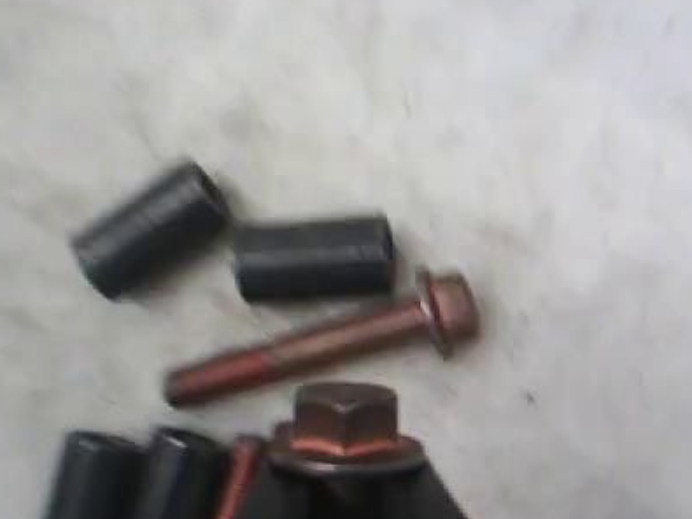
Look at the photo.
What's the range from the camera to the bolt at (346,426)? Answer in mm. 103 mm.
Let me know the depth of the surface at (25,155). Answer in mm. 214 mm.
Quick one: depth of the surface at (95,269)? Answer in mm. 192 mm.
Given the surface at (181,72) and the surface at (656,479), return the one closer to the camera. The surface at (656,479).
Give the depth of the surface at (37,435) relative to the camera. Answer in mm. 207 mm.
